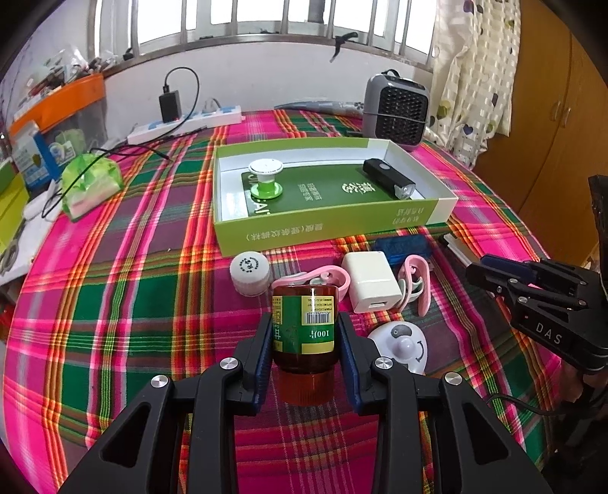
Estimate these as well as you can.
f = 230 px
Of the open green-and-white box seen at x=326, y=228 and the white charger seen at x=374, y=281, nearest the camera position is the white charger.
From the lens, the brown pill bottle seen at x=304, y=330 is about 3.7 in away.
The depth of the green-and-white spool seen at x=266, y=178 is 8.3 in.
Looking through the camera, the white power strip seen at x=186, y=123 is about 14.4 in away.
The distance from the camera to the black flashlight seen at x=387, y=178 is 9.6 in.
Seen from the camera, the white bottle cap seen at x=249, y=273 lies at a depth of 5.8 in.
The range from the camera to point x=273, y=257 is 7.1 in.
